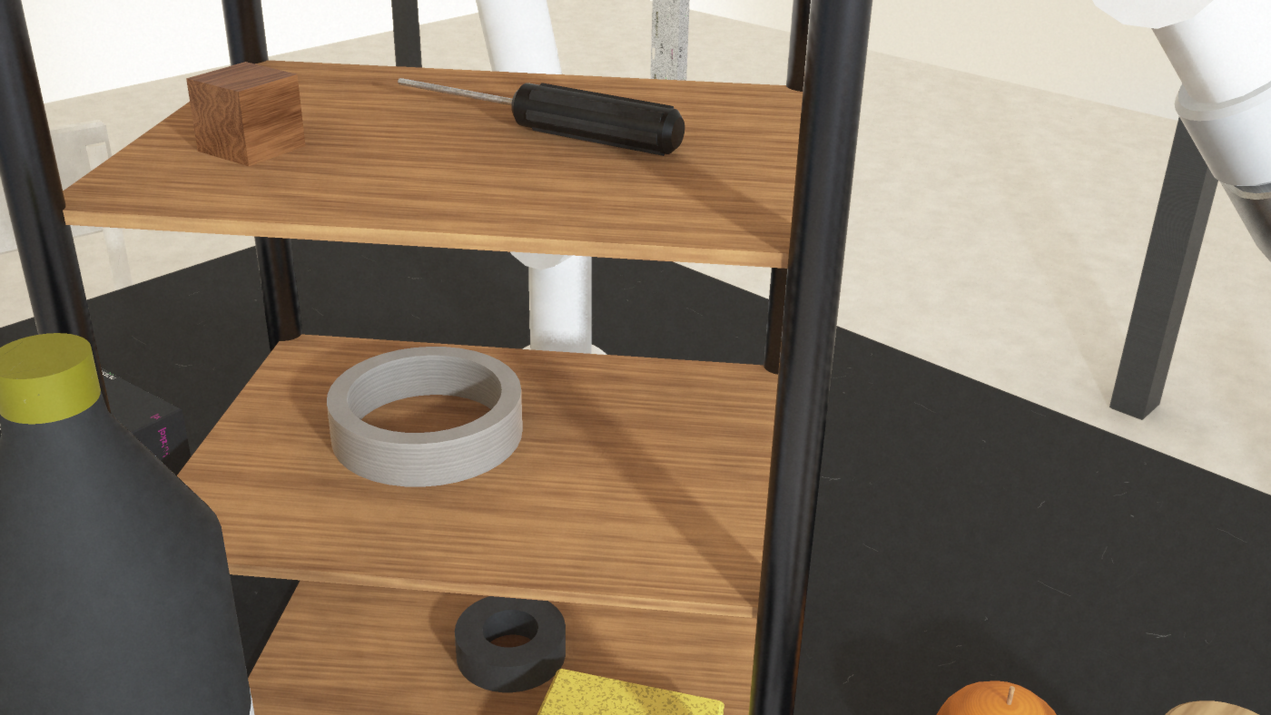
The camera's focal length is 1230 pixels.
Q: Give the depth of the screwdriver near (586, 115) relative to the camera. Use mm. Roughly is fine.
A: It's roughly 522mm from the lens.
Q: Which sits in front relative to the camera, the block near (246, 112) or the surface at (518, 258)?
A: The block near (246, 112) is nearer.
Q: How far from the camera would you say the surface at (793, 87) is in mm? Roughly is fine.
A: About 608mm from the camera.
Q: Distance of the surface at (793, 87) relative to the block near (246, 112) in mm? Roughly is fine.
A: Straight line: 263mm.
